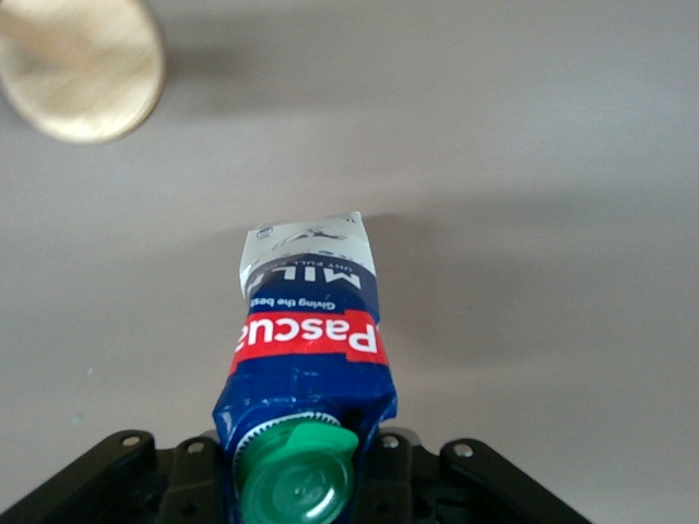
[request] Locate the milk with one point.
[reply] (311, 329)
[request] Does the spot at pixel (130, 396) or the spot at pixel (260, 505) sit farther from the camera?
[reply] The spot at pixel (130, 396)
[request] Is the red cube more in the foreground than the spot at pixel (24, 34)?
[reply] No red cube in view
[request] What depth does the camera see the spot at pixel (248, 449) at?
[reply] 11 cm
